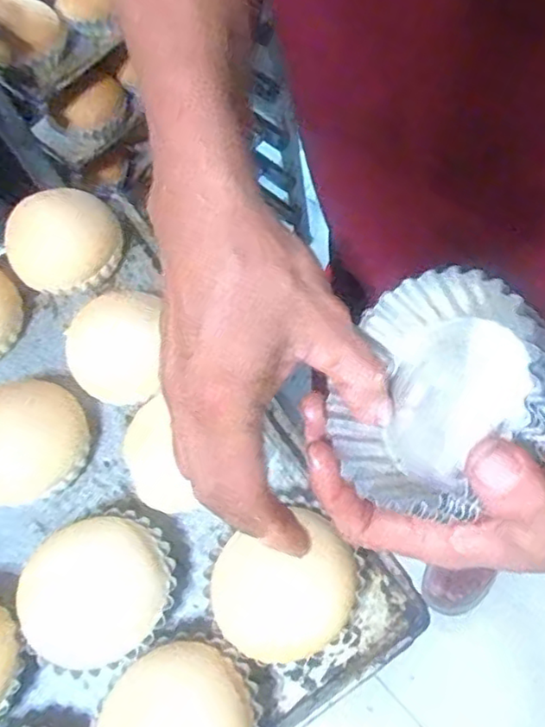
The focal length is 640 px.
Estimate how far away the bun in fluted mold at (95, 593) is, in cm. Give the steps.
Edges: (15, 594), (171, 593)
Actual size ≈ 10.2 cm
Size in the image = √((171 − 15)² + (594 − 593)²) = 156 px
Depth = focal length × actual size / size in the image = 640 × 10.2 / 156 = 41.8 cm
